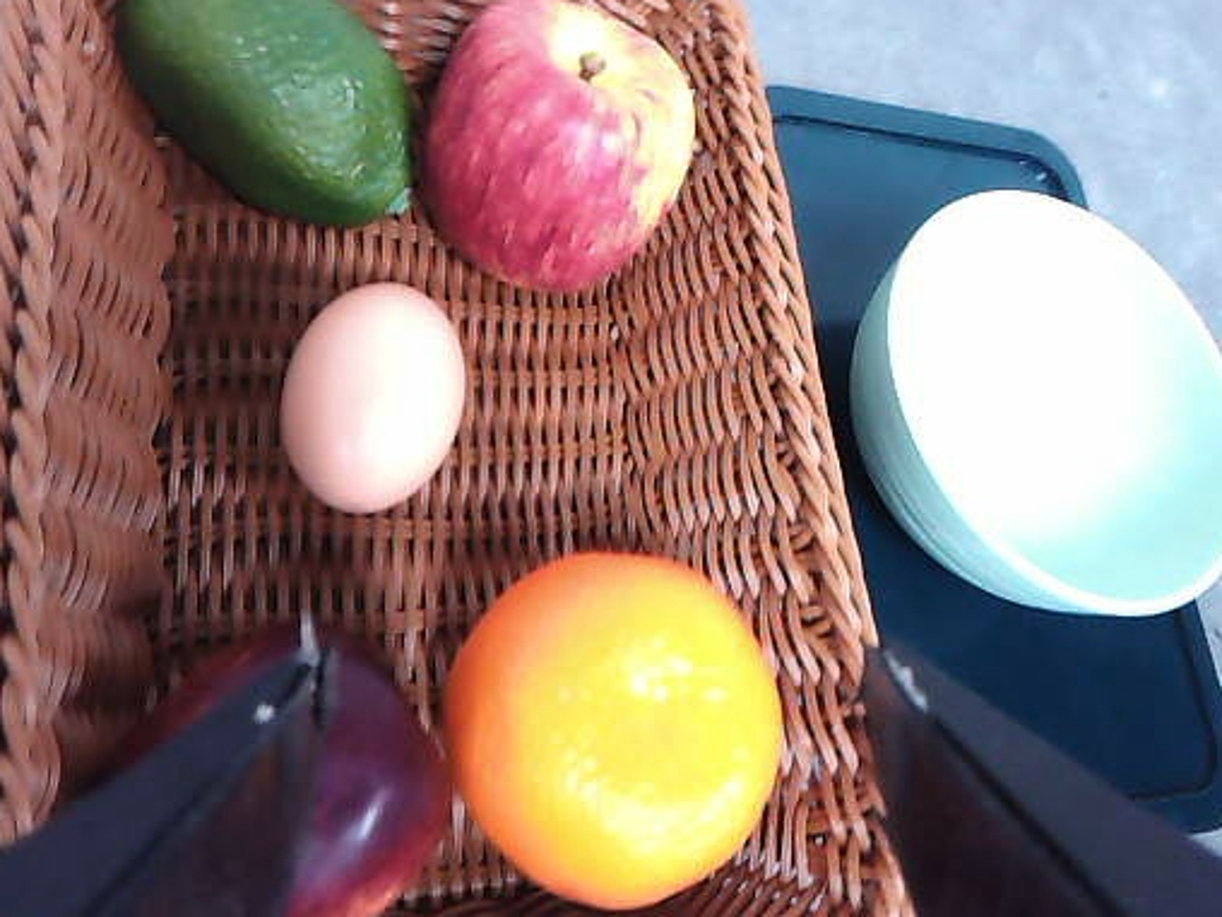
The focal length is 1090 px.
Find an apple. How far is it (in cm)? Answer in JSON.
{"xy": [559, 150], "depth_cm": 26.9}
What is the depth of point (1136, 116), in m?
0.503
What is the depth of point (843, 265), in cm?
39.9
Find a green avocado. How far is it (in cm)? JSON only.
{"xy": [253, 66], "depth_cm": 26.1}
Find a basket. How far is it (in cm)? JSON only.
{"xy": [643, 410], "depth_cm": 32.4}
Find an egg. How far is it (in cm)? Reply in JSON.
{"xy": [376, 367], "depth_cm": 25.9}
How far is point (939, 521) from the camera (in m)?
0.313
